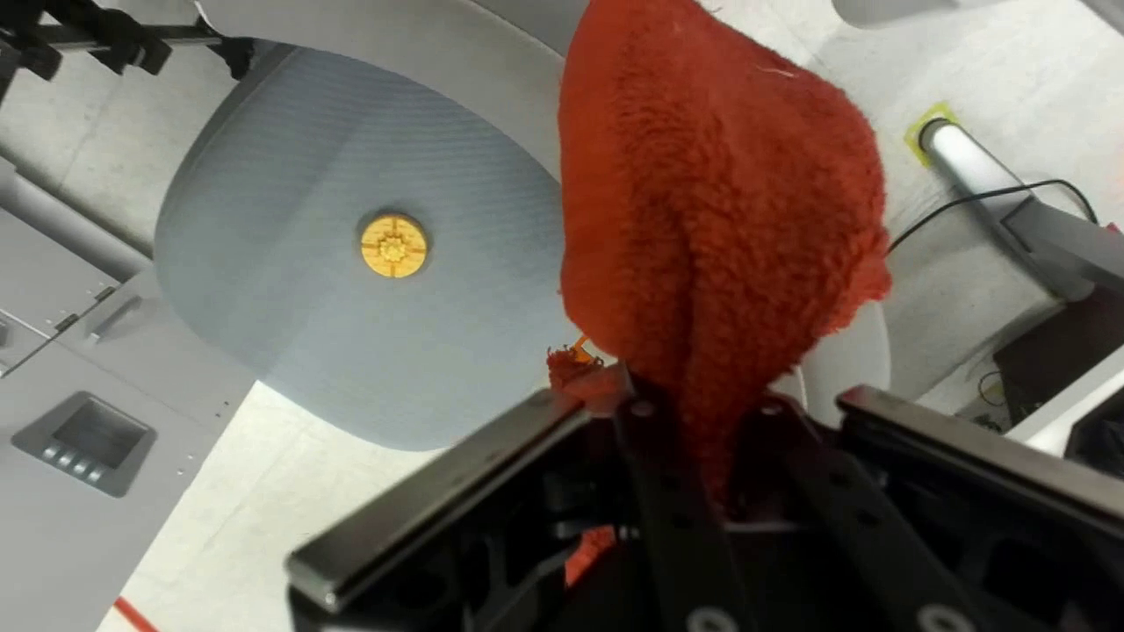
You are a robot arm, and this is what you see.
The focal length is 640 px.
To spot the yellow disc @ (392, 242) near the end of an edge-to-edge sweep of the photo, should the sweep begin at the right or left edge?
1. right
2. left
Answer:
1. right
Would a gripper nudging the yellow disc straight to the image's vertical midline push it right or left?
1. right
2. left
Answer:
1. right
